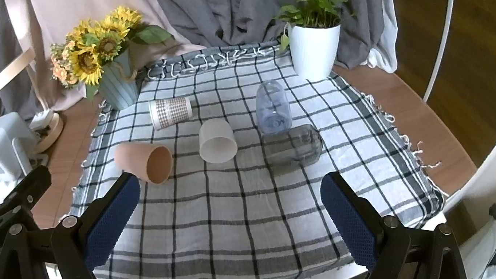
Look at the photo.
Which is further off, the white plant pot @ <314, 47> or the white cup @ <219, 148>?
the white plant pot
Could you tell me the width of the white cup @ <219, 148>? No need to be exact. Say it as you would aloud.
sixty-two millimetres
How far into the scene is the checked cloth @ <229, 227>, counting from the camera? No need to be exact. Say it as you would aloud.
three hundred thirteen millimetres
